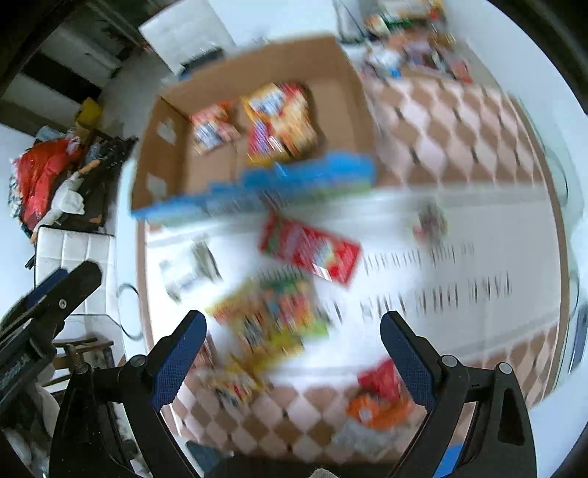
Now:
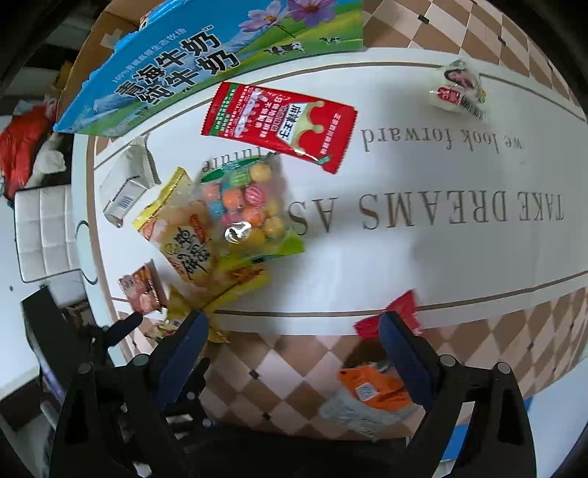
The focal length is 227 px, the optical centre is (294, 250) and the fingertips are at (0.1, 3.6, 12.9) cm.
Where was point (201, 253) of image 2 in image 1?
[260, 333]
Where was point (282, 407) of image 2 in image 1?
[303, 439]
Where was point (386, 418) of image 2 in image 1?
[380, 438]
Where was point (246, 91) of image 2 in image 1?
[291, 225]
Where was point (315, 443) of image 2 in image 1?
[328, 465]
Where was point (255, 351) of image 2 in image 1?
[287, 397]
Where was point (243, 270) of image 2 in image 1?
[287, 344]
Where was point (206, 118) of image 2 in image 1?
[260, 238]
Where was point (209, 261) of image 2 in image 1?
[265, 338]
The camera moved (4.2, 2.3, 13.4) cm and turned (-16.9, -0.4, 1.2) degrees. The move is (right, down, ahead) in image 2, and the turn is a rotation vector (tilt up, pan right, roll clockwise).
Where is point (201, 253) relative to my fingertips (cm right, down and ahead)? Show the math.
Match in image 1: (260, 333)
Lens distortion: small
With the camera's turn undone = (260, 333) rotated by (16.9, 0.4, -1.2) degrees = (265, 263)
Shift in x = 265 - 201 = 64 px
Pixels from centre = 265 - 294 = -29 px
Depth = (focal length * move right - pixels from centre * move ahead) / shift = (227 * 4.2 - (-29) * 13.4) / 64 = (953.4 - (-388.6)) / 64 = 1342 / 64 = 21.0 cm
Right of the camera ≈ -9.2 cm
Down from the camera ≈ 0.3 cm
Offset = (right, down, depth) - fingertips = (-9.2, 0.3, 21.0) - (0.1, 3.6, 12.9) = (-9.3, -3.3, 8.1) cm
Between the fingers? no
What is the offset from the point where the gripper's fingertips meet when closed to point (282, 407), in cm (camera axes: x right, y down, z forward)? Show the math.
Match in image 1: (303, 439)
Lens distortion: too large to triangulate
Depth by eye ≈ 25.8 cm
Right of the camera ≈ -1.7 cm
Down from the camera ≈ 21.7 cm
Offset = (right, down, depth) - fingertips = (-1.7, 21.7, 25.8) - (0.1, 3.6, 12.9) = (-1.8, 18.1, 12.9) cm
Between the fingers? no
